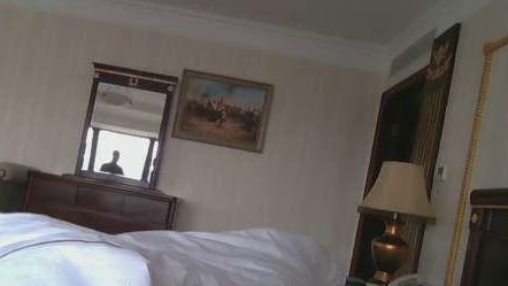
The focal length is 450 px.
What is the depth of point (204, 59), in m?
3.96
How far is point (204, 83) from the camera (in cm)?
394.8
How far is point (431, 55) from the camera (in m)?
3.03
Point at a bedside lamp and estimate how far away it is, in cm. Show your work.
Pixel: (398, 192)
Edges: (386, 162), (404, 258)
Span in the image = √((404 - 386)² + (258 - 162)²) = 98 px
Real span ≈ 56.3 cm
Distance = focal length · real span / span in the image = 450 · 56.3 / 98 = 258.5 cm
